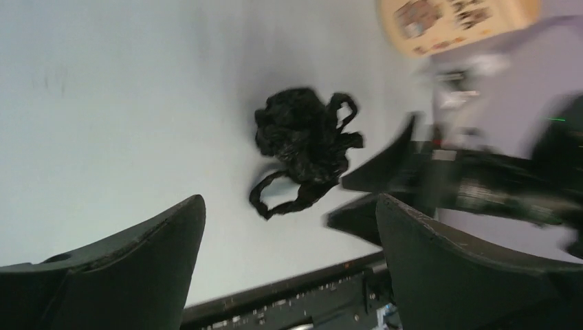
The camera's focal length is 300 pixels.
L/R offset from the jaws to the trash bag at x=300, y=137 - right: 0.5 in
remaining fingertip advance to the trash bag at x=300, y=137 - 7.9 in
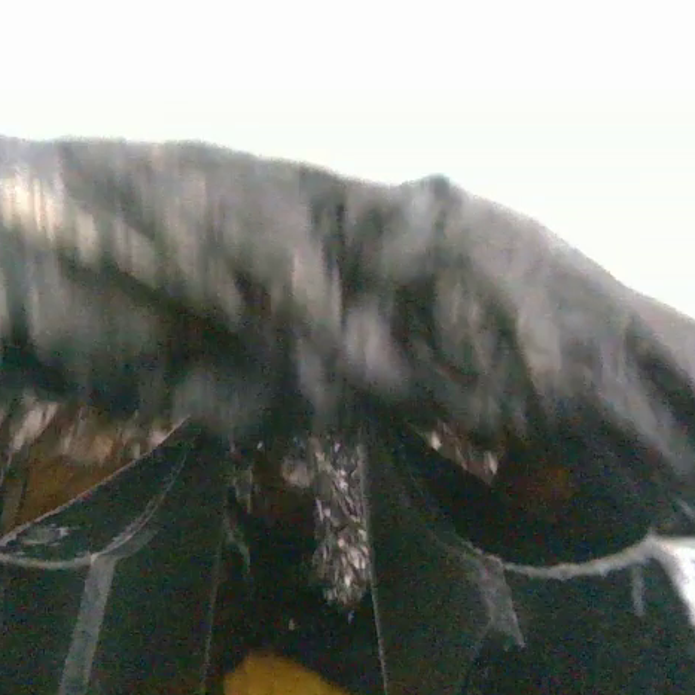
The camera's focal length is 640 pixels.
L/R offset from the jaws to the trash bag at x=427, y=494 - right: 0.8 in
